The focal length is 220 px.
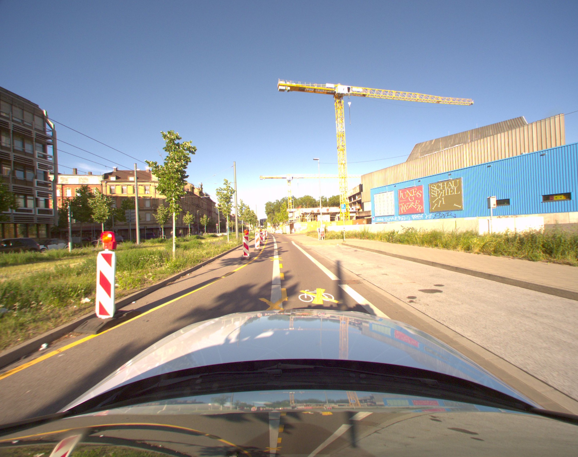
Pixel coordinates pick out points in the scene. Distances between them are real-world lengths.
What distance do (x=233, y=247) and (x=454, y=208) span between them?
100 ft

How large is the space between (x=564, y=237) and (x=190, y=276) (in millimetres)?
11215

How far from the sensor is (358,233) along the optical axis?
21.9 m

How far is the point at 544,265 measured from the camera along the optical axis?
581 centimetres

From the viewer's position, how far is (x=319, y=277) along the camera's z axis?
264 inches

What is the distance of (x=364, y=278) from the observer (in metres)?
6.35

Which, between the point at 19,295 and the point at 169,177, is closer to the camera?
the point at 19,295

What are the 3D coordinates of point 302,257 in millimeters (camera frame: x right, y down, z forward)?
(486, 1547, 11133)

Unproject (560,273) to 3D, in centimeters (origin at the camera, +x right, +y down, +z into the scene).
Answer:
(615, 106, 498)

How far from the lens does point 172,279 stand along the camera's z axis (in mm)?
6500

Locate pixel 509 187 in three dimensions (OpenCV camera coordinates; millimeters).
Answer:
(25293, -4587, 25317)

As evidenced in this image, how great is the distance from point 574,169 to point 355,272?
29.8 metres

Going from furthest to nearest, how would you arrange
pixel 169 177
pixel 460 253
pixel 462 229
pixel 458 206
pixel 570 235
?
1. pixel 458 206
2. pixel 462 229
3. pixel 169 177
4. pixel 460 253
5. pixel 570 235

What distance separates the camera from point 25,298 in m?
4.35

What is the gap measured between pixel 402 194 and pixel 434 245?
2924 centimetres

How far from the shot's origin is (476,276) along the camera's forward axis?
5.76 metres

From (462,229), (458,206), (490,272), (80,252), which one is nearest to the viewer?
(490,272)

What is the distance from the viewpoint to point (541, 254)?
6.56m

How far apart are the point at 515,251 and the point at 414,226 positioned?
22.3 feet

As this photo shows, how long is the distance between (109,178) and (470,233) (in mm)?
78349

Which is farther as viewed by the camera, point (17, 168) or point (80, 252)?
point (17, 168)

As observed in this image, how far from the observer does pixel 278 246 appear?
60.0 feet

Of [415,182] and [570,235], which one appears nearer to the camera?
[570,235]
